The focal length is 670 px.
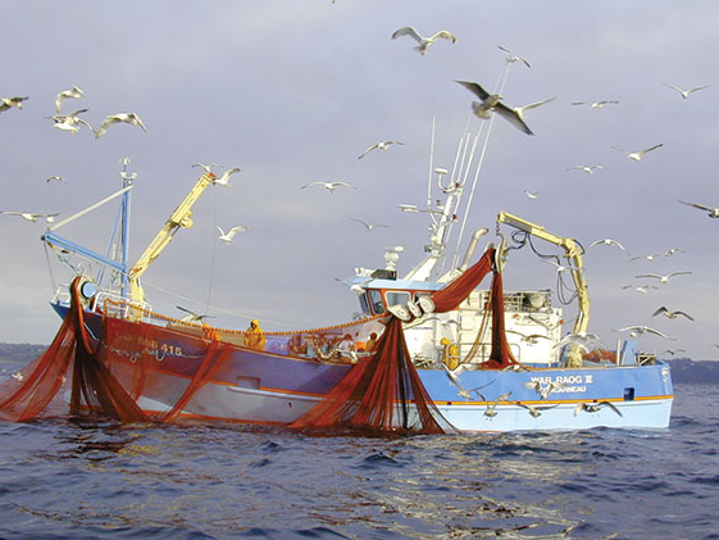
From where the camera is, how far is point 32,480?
9597mm

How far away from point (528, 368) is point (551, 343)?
266 cm

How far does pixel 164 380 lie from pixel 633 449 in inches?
443

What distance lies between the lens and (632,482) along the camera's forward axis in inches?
458

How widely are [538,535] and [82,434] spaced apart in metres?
9.65

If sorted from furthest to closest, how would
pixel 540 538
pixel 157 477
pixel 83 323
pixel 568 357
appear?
pixel 568 357
pixel 83 323
pixel 157 477
pixel 540 538

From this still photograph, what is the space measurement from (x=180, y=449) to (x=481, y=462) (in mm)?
5668

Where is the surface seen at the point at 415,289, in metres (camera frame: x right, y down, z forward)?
(1.57, 0.54, 18.79)

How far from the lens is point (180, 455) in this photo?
471 inches

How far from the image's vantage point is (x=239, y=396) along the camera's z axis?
55.4 feet

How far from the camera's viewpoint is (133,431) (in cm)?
1432

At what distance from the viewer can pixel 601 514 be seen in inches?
362

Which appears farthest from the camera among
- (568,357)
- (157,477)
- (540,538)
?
(568,357)

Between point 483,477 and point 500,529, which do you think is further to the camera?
point 483,477

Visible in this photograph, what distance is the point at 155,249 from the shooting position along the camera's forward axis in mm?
21129

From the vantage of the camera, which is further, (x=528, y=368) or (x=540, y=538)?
(x=528, y=368)

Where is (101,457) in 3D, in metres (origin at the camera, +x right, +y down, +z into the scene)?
(-4.39, 3.19, 11.42)

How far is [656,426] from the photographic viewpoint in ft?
62.4

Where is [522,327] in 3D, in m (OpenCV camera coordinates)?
(4.65, 1.65, 19.33)

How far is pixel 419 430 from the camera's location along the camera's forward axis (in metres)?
15.9

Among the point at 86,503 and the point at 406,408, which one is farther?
the point at 406,408

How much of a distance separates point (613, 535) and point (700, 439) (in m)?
13.0

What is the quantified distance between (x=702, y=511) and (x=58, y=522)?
8599 millimetres
